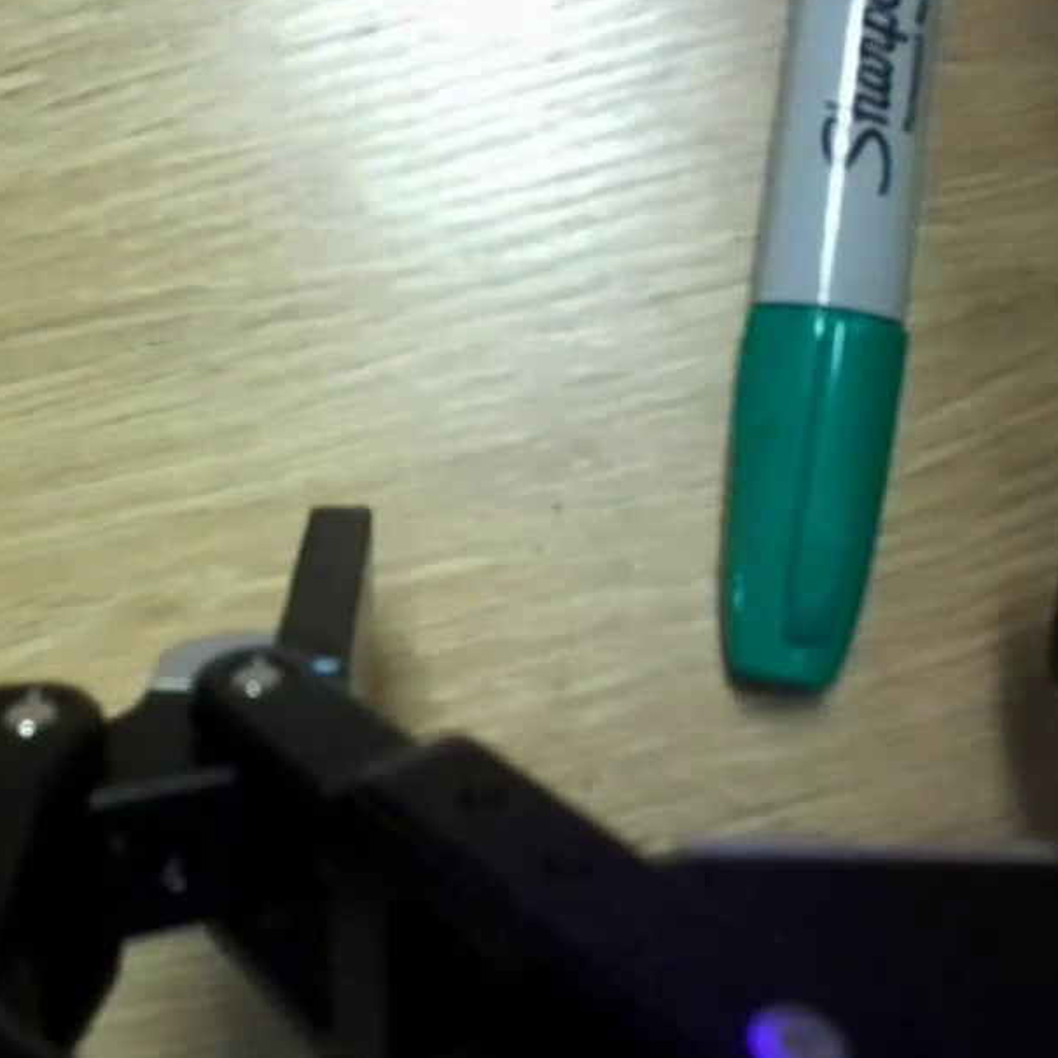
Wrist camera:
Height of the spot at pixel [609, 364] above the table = 0.0 centimetres
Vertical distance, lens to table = 19.0 centimetres
